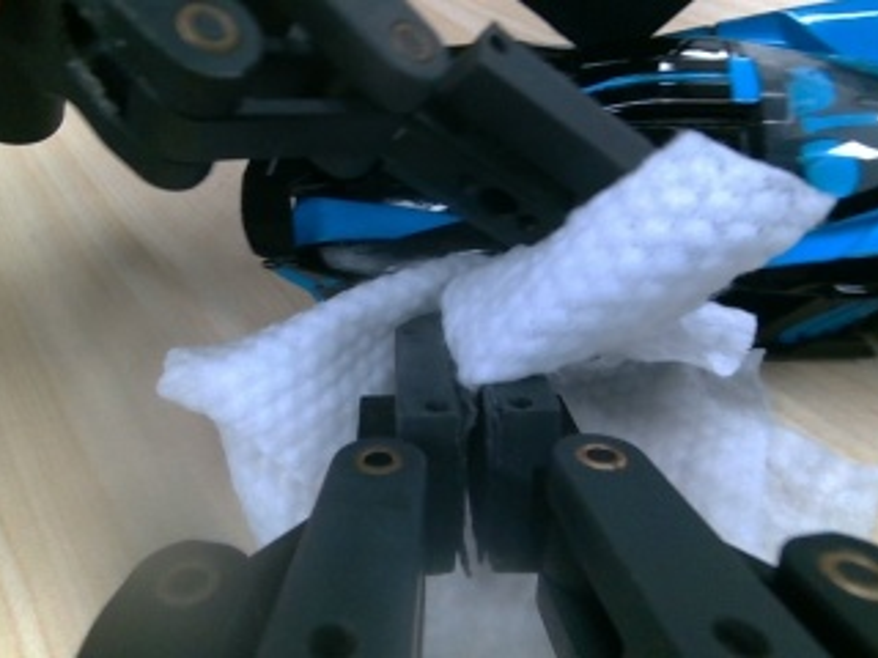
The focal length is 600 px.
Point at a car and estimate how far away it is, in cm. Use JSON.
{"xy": [835, 89], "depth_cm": 10.0}
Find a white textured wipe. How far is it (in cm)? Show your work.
Location: (583, 294)
Opposite edges: (590, 203), (670, 327)
Size in pixels = sqrt((670 - 590)^2 + (327 - 203)^2) = 148 px
Physical size ≈ 1.7 cm
Distance = focal length * physical size / size in pixels = 600 * 1.7 / 148 = 6.9 cm
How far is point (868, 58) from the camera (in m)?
0.10
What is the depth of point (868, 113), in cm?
9.6
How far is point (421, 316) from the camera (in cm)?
9.1
